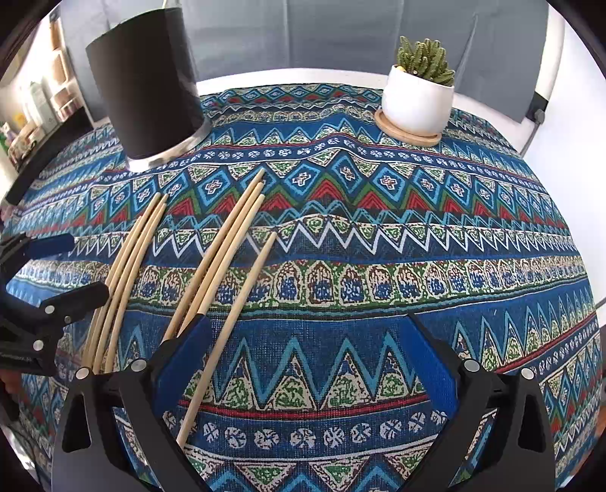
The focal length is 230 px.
> Estimate the true distance between the black cylindrical holder at <148, 87> and the white pot at <417, 102>. In centimeters, please.
25.4
> Estimate the true distance between the point at <136, 196> and the single chopstick at <235, 314>. In centimeters, please.
15.8
> Estimate the true distance between the point at <340, 89> and the point at <214, 71>. In centimeters, please.
28.4
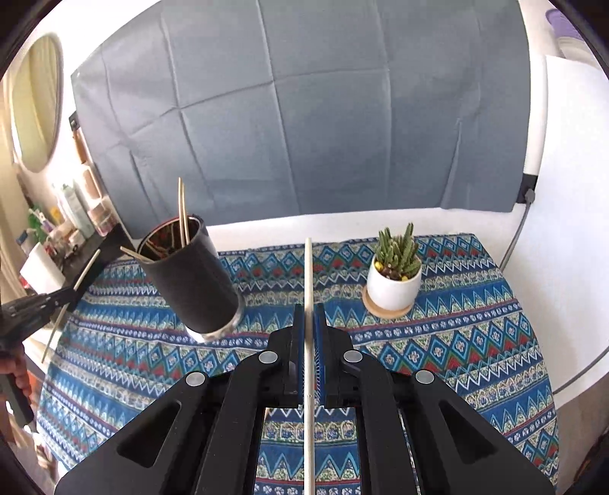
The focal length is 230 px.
> Estimate the true distance between the white pot at <396, 274> and the patterned cloth at <437, 335>. In centimeters, please.
11.3
> Estimate the true distance between the point at <367, 130> and the point at <494, 324>. In centimeters, please.
40.9
> Estimate the true distance between the point at <247, 194> and the point at <420, 300>. In centimeters, please.
41.2
